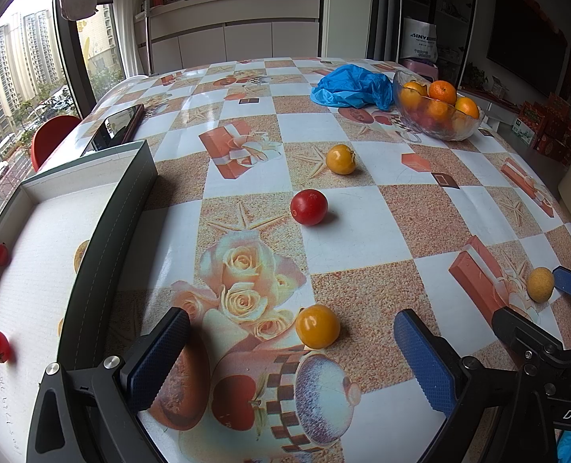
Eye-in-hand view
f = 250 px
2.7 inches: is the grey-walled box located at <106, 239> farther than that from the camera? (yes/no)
Yes.
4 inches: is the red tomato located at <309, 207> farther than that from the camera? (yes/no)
Yes.
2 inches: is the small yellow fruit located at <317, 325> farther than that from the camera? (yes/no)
Yes.
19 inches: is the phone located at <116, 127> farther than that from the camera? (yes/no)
No.
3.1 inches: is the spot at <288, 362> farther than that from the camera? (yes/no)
Yes.
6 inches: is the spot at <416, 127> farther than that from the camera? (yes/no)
Yes.
